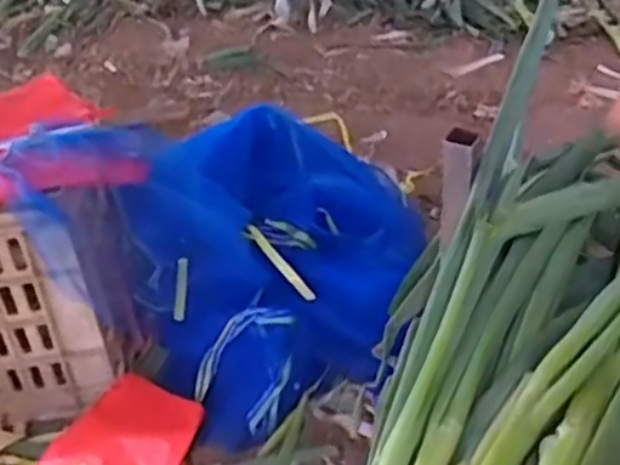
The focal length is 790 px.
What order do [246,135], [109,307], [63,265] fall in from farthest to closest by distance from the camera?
[246,135] → [109,307] → [63,265]

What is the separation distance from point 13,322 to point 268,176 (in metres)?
0.375

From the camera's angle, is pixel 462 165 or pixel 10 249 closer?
pixel 462 165

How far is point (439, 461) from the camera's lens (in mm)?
506

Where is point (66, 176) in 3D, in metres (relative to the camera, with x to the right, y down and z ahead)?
(-0.279, -0.064, 0.908)

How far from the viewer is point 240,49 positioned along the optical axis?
1877mm

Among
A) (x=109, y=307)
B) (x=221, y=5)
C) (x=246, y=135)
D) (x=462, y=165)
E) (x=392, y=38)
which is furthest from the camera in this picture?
(x=221, y=5)

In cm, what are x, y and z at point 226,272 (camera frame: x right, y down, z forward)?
(-10.7, 5.1, 101.8)

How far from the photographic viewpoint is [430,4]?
6.396 feet

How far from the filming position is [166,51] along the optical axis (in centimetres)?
187.5

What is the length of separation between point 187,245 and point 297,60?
894mm

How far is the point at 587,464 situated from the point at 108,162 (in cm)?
65.6

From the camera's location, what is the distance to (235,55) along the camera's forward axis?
6.089ft

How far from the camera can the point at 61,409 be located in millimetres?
1016

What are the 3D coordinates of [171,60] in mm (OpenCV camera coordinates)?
(-327, -408, 1860)

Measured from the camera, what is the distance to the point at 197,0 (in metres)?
2.106

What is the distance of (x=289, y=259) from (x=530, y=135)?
2.343ft

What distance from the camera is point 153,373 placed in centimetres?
106.3

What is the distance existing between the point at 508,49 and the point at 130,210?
3.603 ft

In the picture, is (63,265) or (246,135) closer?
(63,265)

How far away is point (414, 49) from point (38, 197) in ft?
3.957

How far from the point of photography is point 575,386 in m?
0.487
